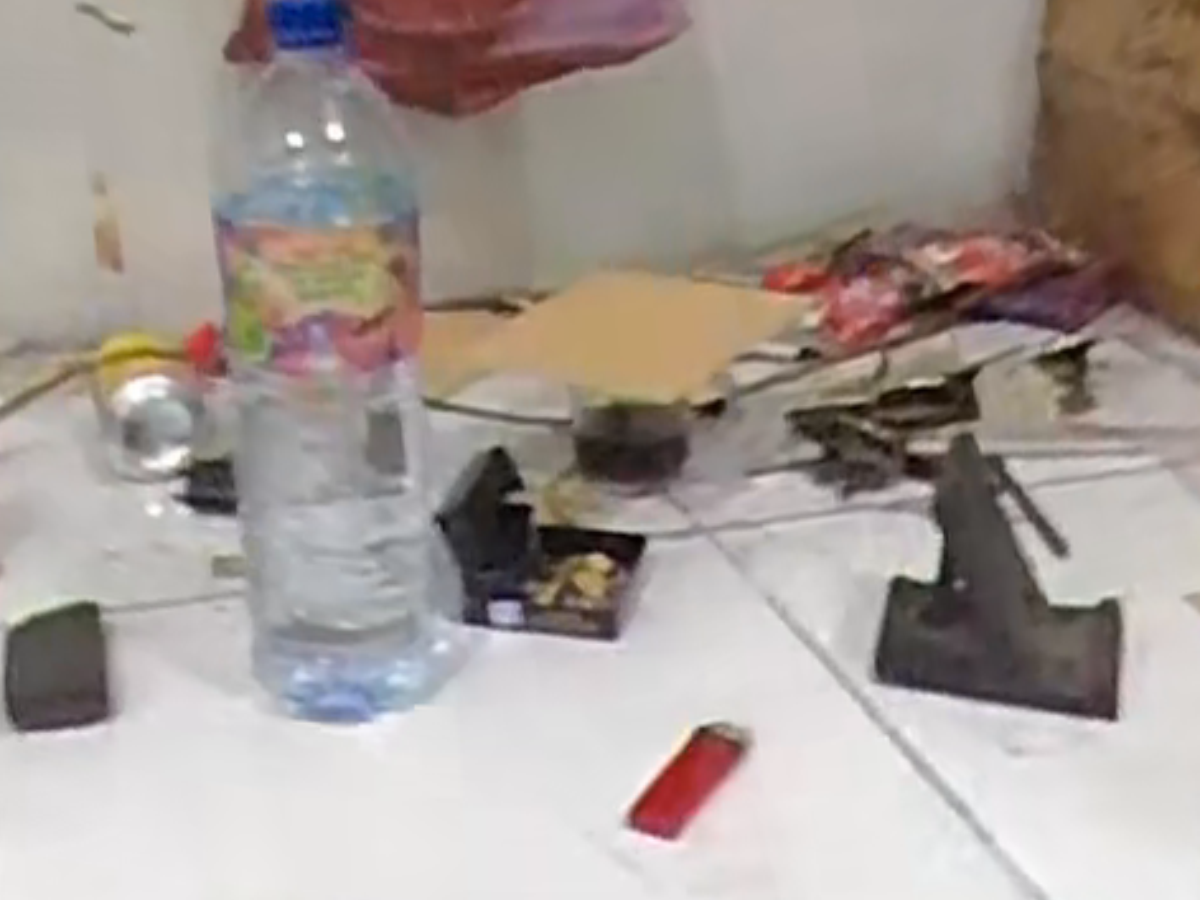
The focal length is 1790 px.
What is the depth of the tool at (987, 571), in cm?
92.3
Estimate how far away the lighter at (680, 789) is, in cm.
76.5
